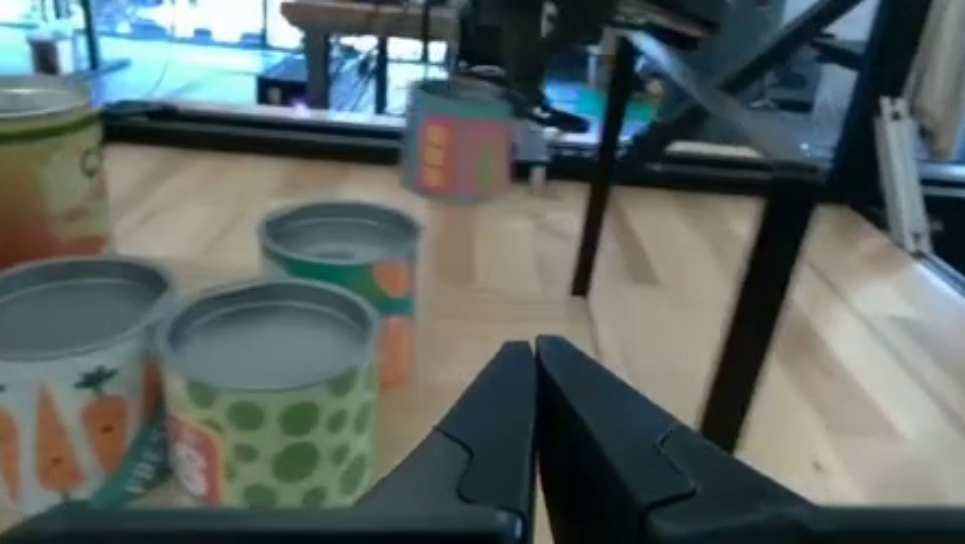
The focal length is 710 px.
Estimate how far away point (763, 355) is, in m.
0.155
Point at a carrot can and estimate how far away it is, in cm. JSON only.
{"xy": [44, 333], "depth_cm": 22.0}
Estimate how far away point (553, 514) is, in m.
0.094
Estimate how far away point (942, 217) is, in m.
0.694
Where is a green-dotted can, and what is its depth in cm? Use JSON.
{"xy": [267, 344], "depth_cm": 22.4}
